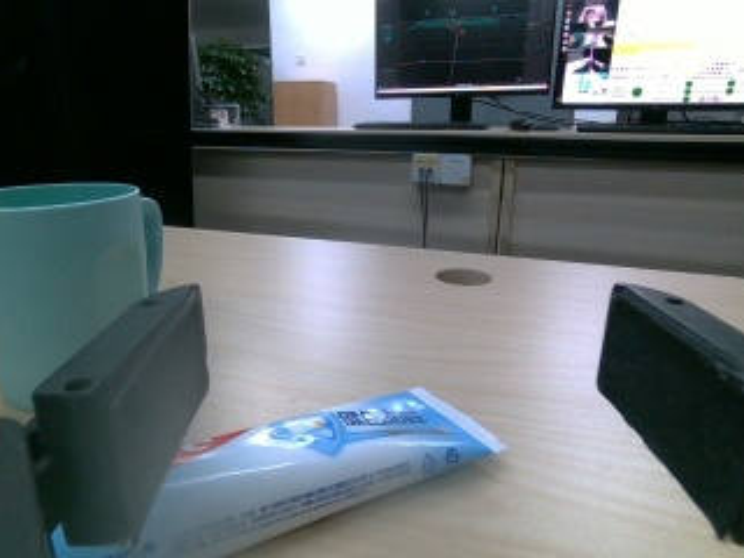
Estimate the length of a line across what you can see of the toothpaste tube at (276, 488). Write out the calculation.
Real span ≈ 3.6 cm
Opposite edges: (256, 428), (289, 527)
Apparent span = √((289 − 256)² + (527 − 428)²) = 104 px
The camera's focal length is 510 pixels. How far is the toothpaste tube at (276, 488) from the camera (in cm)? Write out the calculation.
Depth = focal length × real span ÷ apparent span = 510 × 3.6 ÷ 104 = 17.7 cm
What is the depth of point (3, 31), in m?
1.227
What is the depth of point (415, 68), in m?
1.754
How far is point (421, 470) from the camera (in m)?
0.188
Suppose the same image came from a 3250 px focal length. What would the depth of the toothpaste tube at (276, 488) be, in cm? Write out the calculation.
Depth = focal length × real span ÷ apparent span = 3250 × 3.6 ÷ 104 = 112.5 cm
